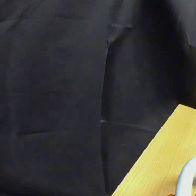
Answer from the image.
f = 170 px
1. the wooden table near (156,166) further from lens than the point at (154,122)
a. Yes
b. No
b. No
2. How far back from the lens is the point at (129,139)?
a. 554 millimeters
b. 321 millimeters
a. 554 millimeters
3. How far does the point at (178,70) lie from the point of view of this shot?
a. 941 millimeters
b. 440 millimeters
b. 440 millimeters
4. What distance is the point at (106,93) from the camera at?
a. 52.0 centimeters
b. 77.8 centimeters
a. 52.0 centimeters
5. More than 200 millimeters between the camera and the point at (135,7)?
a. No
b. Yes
b. Yes
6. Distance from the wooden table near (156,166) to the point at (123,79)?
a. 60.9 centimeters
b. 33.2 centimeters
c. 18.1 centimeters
b. 33.2 centimeters
